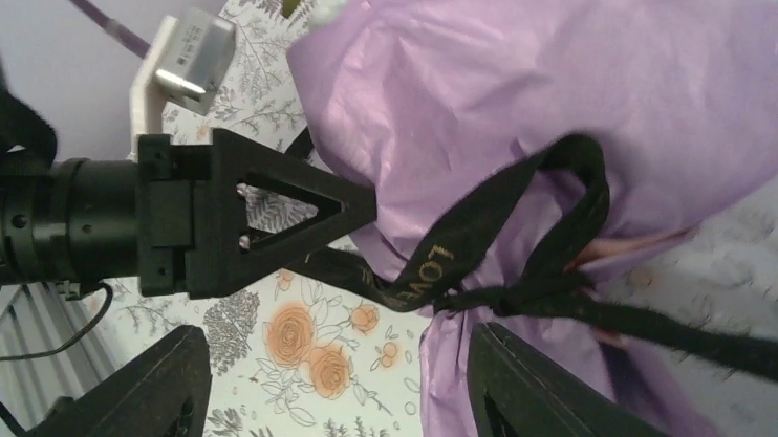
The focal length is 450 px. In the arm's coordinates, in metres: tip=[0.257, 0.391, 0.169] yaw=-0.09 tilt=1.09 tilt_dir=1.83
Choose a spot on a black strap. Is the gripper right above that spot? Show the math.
Black strap: pixel (547, 296)
Where the gripper would land: (540, 408)
Error right in the image: about 0.024 m
Error up in the image: about 0.034 m
Image right, in the arm's axes = (cos(yaw), sin(yaw)) = (cos(-0.09), sin(-0.09)) = (0.996, -0.090)
Image up, in the arm's axes = (-sin(yaw), cos(yaw)) = (0.090, 0.996)
Move = error right * image right + error up * image up = 0.024 * (0.996, -0.090) + 0.034 * (0.090, 0.996) = (0.027, 0.032) m
Goal = tip + move = (0.257, 0.391) + (0.027, 0.032) = (0.284, 0.423) m
Length of the move = sqrt(0.027^2 + 0.032^2) = 0.042 m
Lined up (within 0.02 m)? 0.042 >= 0.02, so no
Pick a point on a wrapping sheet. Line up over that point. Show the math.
Wrapping sheet: pixel (514, 39)
Where the gripper would land: (540, 408)
Error right in the image: about 0.041 m (measured parallel to the ground, though from here the point appears left of the landing spot)
Error up in the image: about 0.131 m
Image right, in the arm's axes = (cos(yaw), sin(yaw)) = (cos(-0.09), sin(-0.09)) = (0.996, -0.090)
Image up, in the arm's axes = (-sin(yaw), cos(yaw)) = (0.090, 0.996)
Move = error right * image right + error up * image up = 0.041 * (0.996, -0.090) + 0.131 * (0.090, 0.996) = (0.053, 0.127) m
Goal = tip + move = (0.257, 0.391) + (0.053, 0.127) = (0.310, 0.518) m
Length of the move = sqrt(0.053^2 + 0.127^2) = 0.138 m
Lined up to begin with (within 0.02 m)? 0.138 >= 0.02, so no
